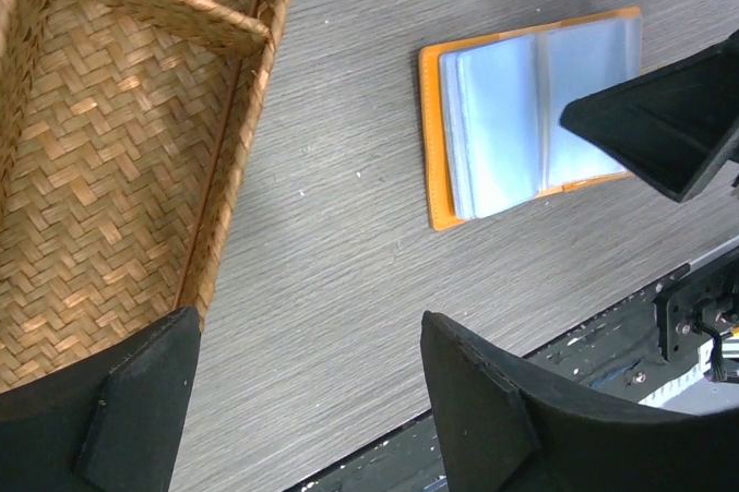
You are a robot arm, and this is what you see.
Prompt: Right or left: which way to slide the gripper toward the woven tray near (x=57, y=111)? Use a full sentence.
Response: To center on the woven tray near (x=57, y=111), the arm must translate left.

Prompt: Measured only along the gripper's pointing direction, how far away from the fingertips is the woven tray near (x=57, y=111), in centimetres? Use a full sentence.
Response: For the fingertips to be even with the woven tray near (x=57, y=111), the arm must advance 9.5 cm.

